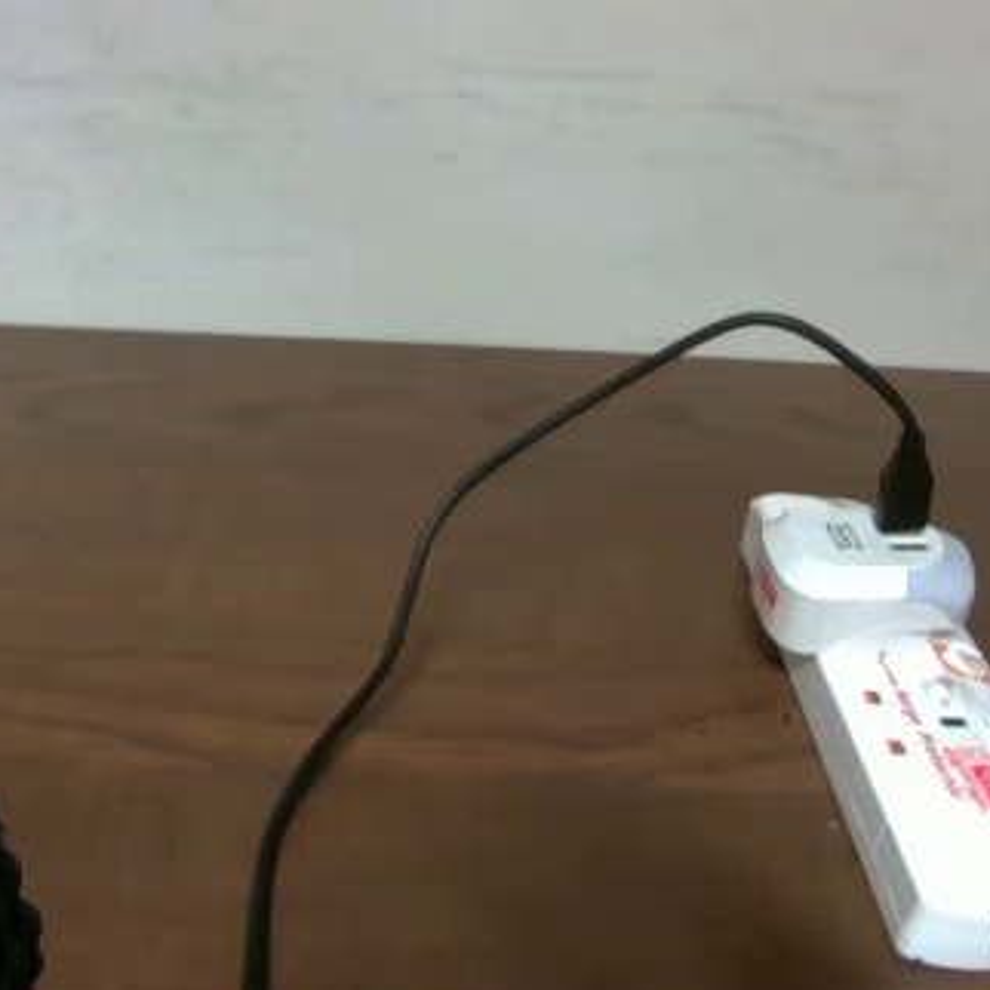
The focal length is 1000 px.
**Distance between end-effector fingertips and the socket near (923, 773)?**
0.231m

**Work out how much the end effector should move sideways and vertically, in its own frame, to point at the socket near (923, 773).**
0.122m to the right, 0.107m down

